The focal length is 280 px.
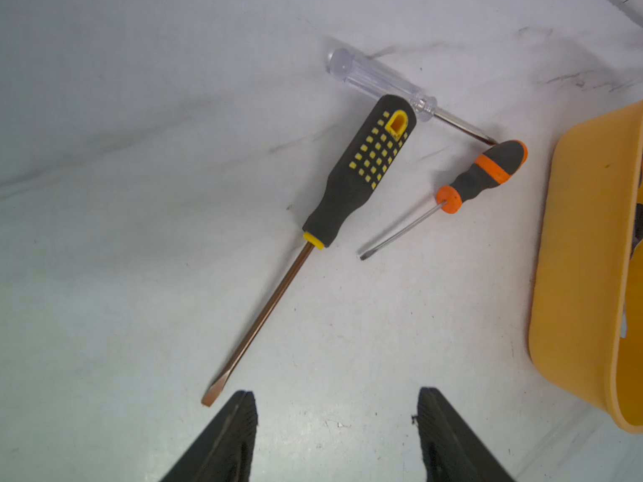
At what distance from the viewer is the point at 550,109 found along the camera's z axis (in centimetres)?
24.8

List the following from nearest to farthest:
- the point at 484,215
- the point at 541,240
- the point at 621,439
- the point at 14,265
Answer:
the point at 14,265
the point at 484,215
the point at 541,240
the point at 621,439

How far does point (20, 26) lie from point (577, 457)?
515mm

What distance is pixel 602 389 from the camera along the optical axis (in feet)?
0.62

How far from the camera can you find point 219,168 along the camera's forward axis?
0.480ft

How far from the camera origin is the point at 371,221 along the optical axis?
183 millimetres

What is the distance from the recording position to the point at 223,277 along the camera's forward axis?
0.15 meters

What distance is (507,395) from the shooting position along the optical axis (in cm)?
24.1

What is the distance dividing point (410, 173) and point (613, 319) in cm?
16.5

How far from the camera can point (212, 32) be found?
0.464ft

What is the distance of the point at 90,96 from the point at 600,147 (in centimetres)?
32.8

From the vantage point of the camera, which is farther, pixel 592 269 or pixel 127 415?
pixel 592 269

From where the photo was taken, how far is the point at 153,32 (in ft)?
0.43

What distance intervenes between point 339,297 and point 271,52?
136 millimetres

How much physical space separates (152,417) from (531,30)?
37.0cm

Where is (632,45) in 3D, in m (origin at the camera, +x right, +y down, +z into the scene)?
(0.336, -0.198, 0.297)

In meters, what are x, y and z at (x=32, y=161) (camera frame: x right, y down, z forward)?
(-0.119, -0.031, 0.119)

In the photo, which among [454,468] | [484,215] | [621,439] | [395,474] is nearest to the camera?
[454,468]

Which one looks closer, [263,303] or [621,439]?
[263,303]

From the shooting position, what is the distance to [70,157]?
12.3cm

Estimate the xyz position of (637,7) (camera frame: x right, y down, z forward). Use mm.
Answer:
(355, -247, 309)

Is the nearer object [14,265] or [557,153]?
[14,265]
